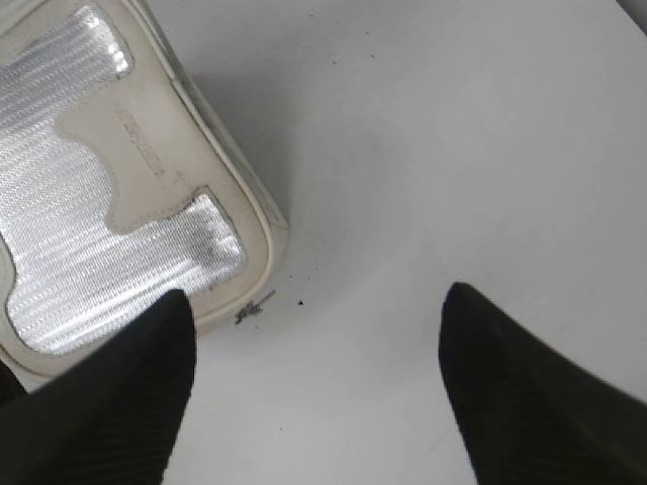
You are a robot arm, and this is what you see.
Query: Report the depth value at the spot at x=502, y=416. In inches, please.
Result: Maybe 3.5 in.
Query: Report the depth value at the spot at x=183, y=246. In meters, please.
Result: Estimated at 0.229 m.
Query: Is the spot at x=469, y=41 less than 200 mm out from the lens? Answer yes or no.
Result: no
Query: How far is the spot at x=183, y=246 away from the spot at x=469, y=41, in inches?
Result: About 11.1 in apart.
